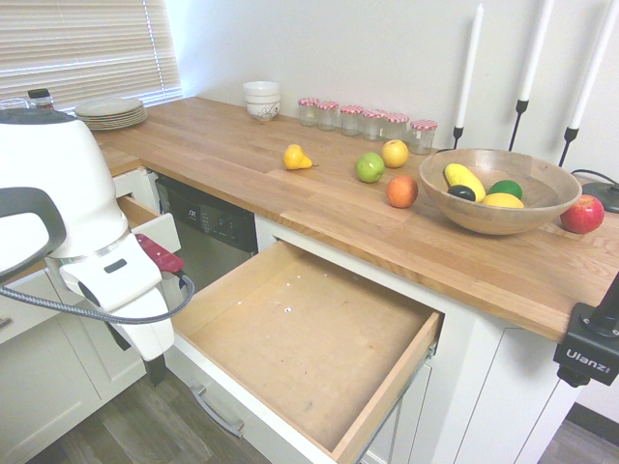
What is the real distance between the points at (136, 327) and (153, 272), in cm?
5.8
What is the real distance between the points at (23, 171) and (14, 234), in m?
0.054
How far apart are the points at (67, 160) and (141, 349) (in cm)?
20.1
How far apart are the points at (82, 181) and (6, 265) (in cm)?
9.4
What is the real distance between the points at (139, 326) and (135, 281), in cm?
4.7
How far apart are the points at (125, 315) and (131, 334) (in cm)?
2.1
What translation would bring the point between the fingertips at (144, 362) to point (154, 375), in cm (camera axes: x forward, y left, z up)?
-4.5, -3.3, -0.2
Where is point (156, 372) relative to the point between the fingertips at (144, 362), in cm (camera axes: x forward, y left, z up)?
-4.5, -3.5, 0.2
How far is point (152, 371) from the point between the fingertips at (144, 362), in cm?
6.2
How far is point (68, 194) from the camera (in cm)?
34.3
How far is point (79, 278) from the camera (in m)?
0.374
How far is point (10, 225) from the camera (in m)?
0.301
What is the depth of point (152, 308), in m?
0.394
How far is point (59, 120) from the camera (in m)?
0.338
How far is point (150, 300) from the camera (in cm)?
39.5
